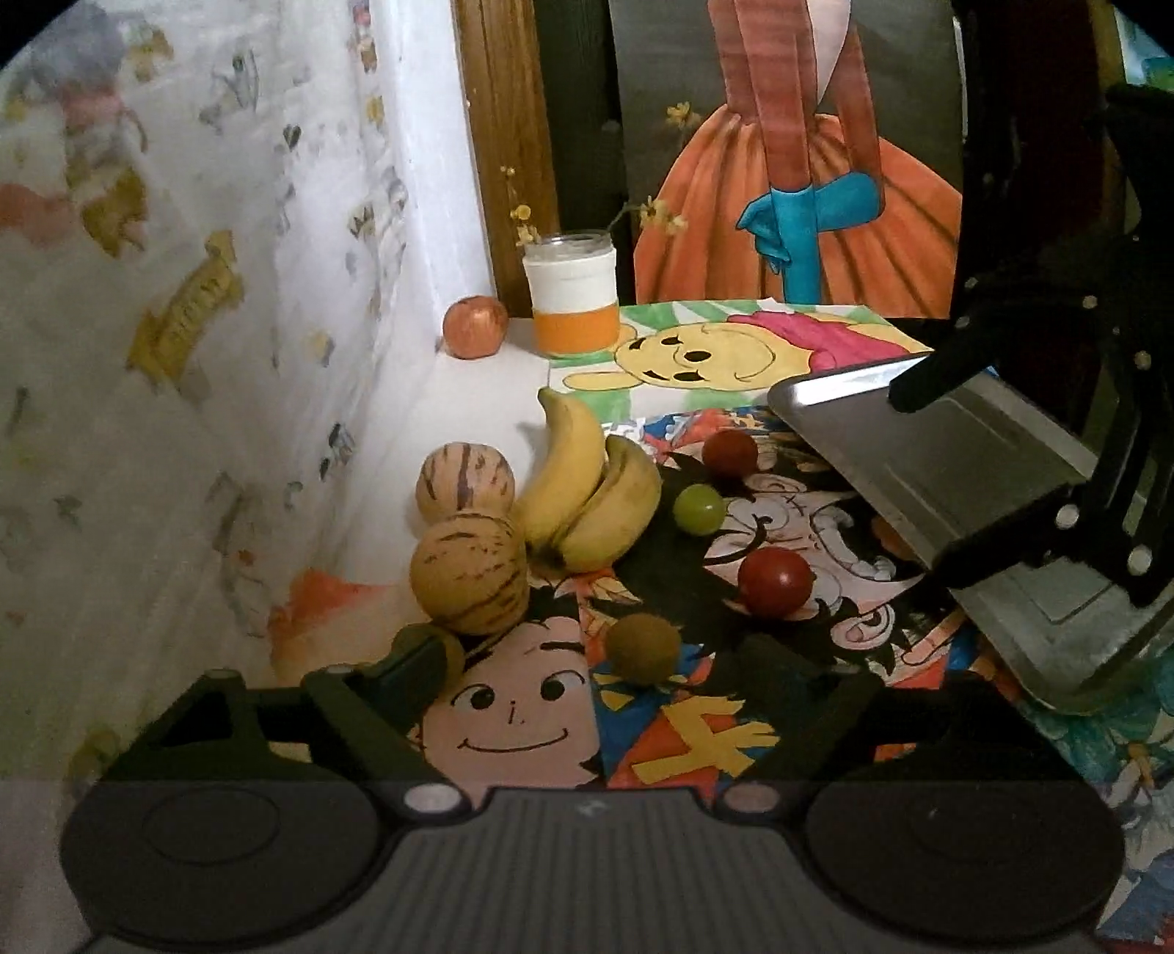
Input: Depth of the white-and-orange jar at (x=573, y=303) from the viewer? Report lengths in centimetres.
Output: 45 centimetres.
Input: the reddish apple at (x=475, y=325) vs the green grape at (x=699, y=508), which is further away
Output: It would be the reddish apple.
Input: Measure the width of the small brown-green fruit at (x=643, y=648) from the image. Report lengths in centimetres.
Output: 3 centimetres wide.
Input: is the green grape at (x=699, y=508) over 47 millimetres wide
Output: No
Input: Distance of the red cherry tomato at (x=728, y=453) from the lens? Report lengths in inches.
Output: It's roughly 12 inches from the lens.
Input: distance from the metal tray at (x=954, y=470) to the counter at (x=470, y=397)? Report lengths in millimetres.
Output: It comes to 368 millimetres.
